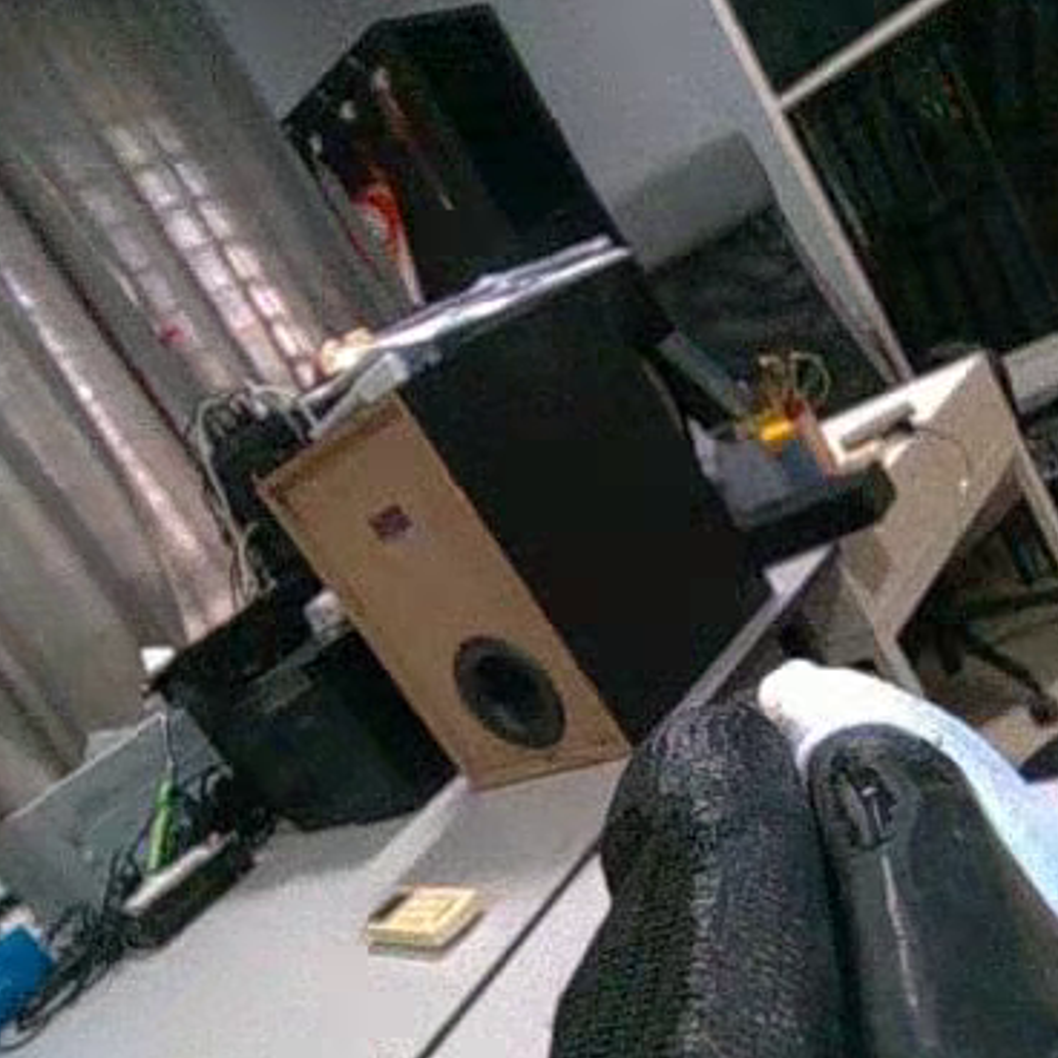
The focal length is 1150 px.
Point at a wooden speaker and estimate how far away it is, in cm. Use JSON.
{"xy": [513, 524], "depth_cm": 87.7}
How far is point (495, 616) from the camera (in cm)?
90.5
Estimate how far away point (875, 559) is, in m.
1.144
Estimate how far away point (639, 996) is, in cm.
6.1
